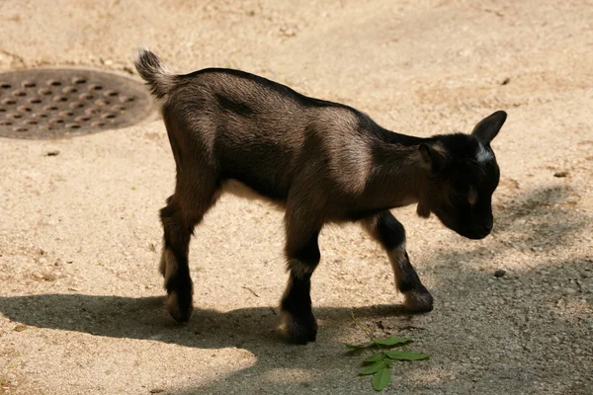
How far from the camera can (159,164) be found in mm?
15781

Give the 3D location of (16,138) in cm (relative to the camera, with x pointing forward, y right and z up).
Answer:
(1628, -250, 52)

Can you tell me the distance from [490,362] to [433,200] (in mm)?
1025

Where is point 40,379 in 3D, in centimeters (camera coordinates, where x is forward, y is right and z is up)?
(1039, -146, -104)

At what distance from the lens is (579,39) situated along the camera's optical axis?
18578 mm

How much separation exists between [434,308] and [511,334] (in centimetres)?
93

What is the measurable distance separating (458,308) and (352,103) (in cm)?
567

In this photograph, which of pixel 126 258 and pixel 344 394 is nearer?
pixel 344 394

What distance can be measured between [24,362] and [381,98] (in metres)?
7.54

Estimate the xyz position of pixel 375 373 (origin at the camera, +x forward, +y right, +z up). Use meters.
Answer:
(10.45, 0.45, -1.01)

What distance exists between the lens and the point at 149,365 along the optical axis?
1087 centimetres

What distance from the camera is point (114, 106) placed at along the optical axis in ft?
58.1

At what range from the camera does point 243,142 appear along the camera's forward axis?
11.4 m

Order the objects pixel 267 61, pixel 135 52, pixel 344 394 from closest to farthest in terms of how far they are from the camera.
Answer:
pixel 344 394
pixel 135 52
pixel 267 61

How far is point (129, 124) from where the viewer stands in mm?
17016

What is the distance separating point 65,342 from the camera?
11297mm

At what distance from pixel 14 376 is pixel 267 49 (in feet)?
31.0

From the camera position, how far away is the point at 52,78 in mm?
18578

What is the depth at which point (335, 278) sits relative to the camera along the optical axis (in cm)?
1304

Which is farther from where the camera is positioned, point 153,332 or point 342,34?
point 342,34

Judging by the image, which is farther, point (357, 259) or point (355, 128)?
point (357, 259)

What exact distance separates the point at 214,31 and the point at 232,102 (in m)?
8.68

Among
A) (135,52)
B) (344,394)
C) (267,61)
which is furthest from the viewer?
(267,61)
